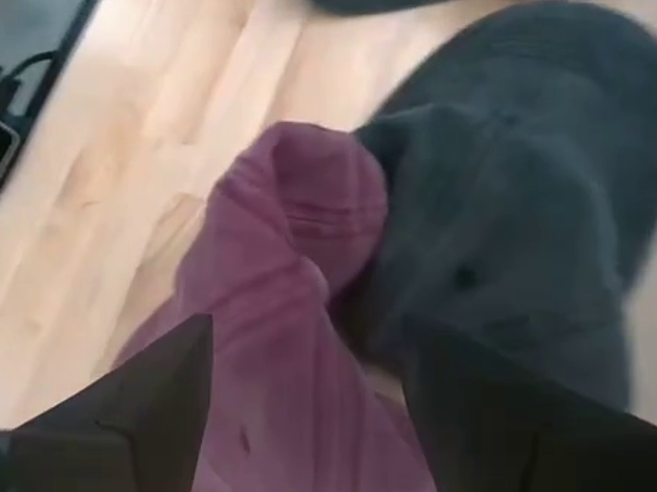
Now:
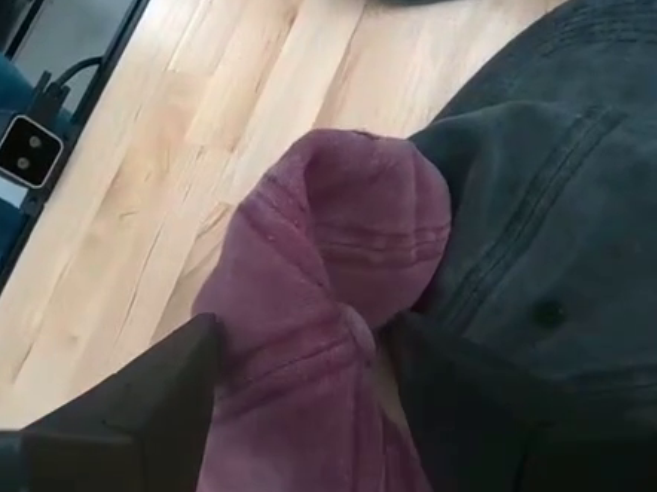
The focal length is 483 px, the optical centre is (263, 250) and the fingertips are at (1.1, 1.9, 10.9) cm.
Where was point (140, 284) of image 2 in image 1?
[103, 270]
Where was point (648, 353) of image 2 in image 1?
[540, 305]
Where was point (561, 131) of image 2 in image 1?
[472, 128]
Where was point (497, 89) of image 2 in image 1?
[420, 93]
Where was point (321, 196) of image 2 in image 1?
[283, 177]
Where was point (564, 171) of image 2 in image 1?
[475, 160]
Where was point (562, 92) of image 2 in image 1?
[472, 97]
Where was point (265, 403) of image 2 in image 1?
[246, 333]
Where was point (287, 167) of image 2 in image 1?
[258, 150]
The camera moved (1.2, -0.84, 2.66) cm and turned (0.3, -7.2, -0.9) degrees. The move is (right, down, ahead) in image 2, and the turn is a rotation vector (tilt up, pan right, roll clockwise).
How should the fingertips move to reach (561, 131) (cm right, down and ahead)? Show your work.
In image 1: (472, 128)
Lens distortion: small, but the shift is too small to rely on once the turn is undone
Depth by eye ≈ 17.0 cm
Right of the camera = (x - centre x) * depth / focal length = (561 - 263) * 17.0 / 483 = 10.5 cm
Down from the camera = (y - centre y) * depth / focal length = (131 - 250) * 17.0 / 483 = -4.2 cm
Offset = (right, down, depth) - fingertips = (10.5, -4.2, 17.0) - (1.1, 1.9, 10.9) = (9.4, -6.1, 6.1) cm
Between the fingers? no
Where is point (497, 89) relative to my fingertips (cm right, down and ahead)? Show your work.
In image 1: (420, 93)
Lens distortion: small
Without the rotation = (420, 93) rotated by (-0.3, 7.2, 0.9) degrees = (493, 91)
Disparity in x = 493 - 497 = -4 px, too small to triangulate
Depth by eye ≈ 22.1 cm
Right of the camera = (x - centre x) * depth / focal length = (497 - 263) * 22.1 / 483 = 10.7 cm
Down from the camera = (y - centre y) * depth / focal length = (89 - 250) * 22.1 / 483 = -7.4 cm
Offset = (right, down, depth) - fingertips = (10.7, -7.4, 22.1) - (1.1, 1.9, 10.9) = (9.6, -9.3, 11.2) cm
Between the fingers? no
